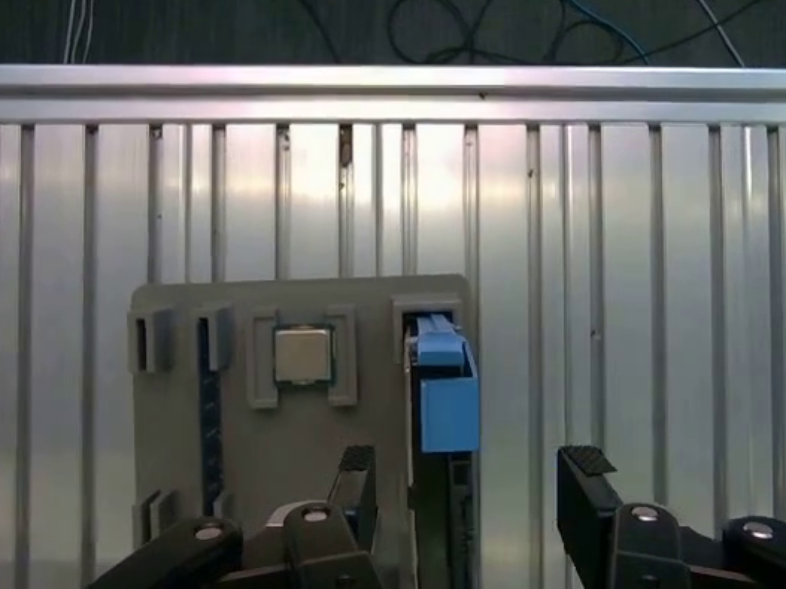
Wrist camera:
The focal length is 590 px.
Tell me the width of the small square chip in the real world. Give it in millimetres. Best guess: 33 millimeters.
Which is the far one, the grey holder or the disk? The grey holder is deeper.
